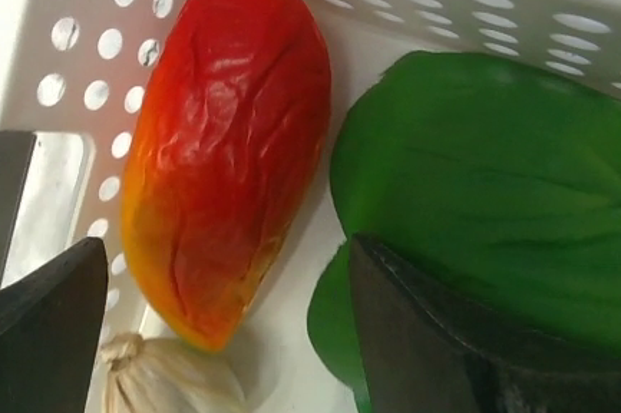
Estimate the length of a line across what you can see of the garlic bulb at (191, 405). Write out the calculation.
Real span ≈ 4.6 cm
Edges: (101, 405), (245, 405)
Span in the image = 245 − 101 = 144 px
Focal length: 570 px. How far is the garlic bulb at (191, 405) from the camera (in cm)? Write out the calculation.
Depth = focal length × real span ÷ span in the image = 570 × 4.6 ÷ 144 = 18.2 cm
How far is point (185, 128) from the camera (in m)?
0.142
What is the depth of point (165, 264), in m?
0.156
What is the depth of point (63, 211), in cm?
24.1
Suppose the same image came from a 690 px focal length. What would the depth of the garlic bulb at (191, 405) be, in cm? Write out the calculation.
Depth = focal length × real span ÷ span in the image = 690 × 4.6 ÷ 144 = 22.0 cm
